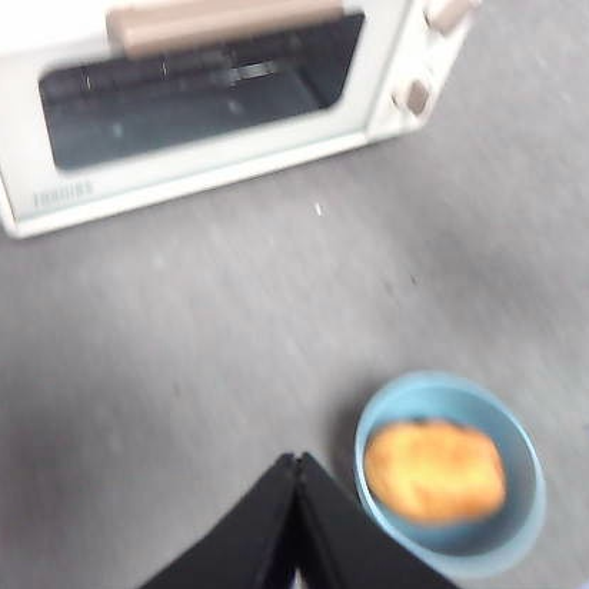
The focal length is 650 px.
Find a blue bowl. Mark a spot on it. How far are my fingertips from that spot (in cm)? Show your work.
Where the fingertips would meet: pixel (300, 499), depth ≈ 12.3 cm
Blue bowl: pixel (486, 546), depth ≈ 40.6 cm
Ahead = object depth − fingertip depth = 40.6 − 12.3 = 28.3 cm
Right of the fingertips ≈ 11.8 cm
Down from the fingertips ≈ 9.7 cm
Straight-line distance = √(ahead² + right² + down²) = √(28.3² + 11.8² + 9.7²) = 32.2 cm
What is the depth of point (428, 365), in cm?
50.1
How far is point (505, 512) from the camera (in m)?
0.421
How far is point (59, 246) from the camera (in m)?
0.489
